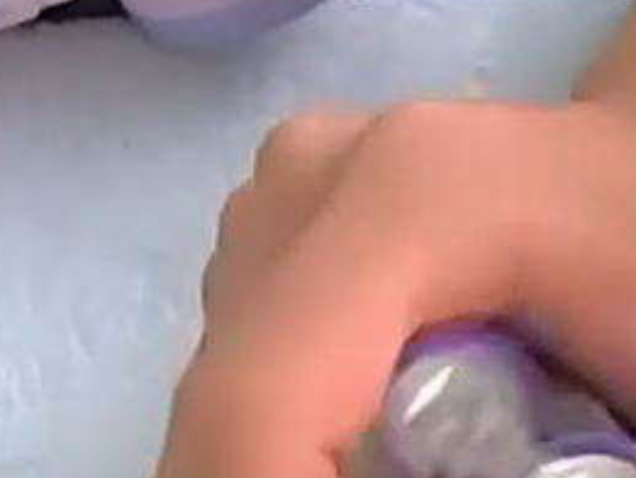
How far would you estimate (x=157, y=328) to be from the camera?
0.291m

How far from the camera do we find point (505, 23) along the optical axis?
320 millimetres

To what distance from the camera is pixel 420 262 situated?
19.4 cm

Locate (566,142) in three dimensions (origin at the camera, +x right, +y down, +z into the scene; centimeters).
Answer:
(3.0, -1.2, 20.9)

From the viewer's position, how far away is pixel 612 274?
202 mm

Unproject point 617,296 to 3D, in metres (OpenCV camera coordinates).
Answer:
(0.034, 0.006, 0.202)

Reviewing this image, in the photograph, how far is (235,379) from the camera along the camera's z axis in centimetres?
18.7

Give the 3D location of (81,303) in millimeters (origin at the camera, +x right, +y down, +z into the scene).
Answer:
(-40, 11, 292)

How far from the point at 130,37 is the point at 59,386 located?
0.227ft

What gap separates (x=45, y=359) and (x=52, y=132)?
4.3 cm

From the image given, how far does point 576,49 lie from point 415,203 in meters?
0.130

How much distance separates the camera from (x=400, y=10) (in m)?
0.319

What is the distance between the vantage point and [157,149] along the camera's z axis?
305 millimetres

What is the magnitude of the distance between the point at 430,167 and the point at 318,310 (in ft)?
0.076

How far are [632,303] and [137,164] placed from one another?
0.408 ft

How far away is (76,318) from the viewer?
291 millimetres

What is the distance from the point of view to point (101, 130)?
12.04 inches
